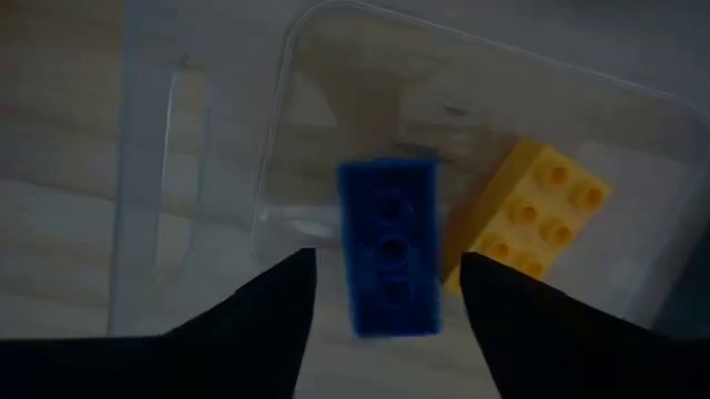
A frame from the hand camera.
1. Which side of the yellow brick @ (516, 225) is the midpoint between the blue brick @ (388, 186) and the yellow brick @ (516, 225), right or left?
Left
2. A gripper heading camera-left to come level with the yellow brick @ (516, 225) halts here. Which error is this, stopped short or overshot?
Overshot
